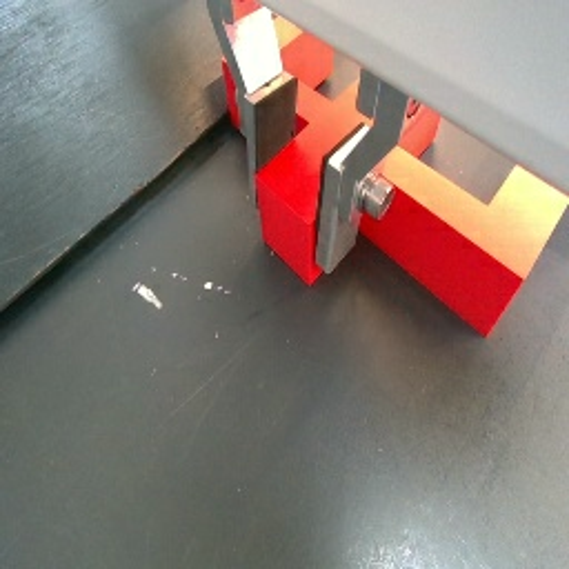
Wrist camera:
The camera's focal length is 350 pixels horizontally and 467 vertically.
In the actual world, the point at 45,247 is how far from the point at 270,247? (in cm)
approx 10.2 cm
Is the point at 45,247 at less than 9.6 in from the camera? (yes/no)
yes
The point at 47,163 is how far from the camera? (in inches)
The point at 47,163 sits about 6.2 in away.
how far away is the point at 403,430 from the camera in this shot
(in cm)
About 12.1 cm from the camera.
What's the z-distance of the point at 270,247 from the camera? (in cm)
The camera is 16.3 cm from the point at 270,247.
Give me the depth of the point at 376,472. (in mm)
Close to 116 mm.
